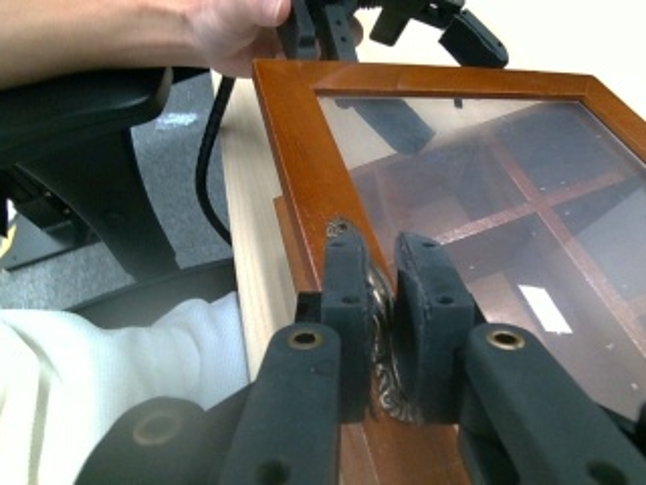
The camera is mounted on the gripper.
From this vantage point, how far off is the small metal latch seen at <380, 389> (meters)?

Approx. 0.093 meters.

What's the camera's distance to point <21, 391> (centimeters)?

Approx. 27.9 centimeters.

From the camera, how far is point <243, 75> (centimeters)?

Approx. 32.7 centimeters.

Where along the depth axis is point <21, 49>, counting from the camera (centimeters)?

Approx. 34.1 centimeters.

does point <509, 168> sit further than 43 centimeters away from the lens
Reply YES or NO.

NO.

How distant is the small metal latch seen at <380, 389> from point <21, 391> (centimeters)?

Approx. 27.9 centimeters.

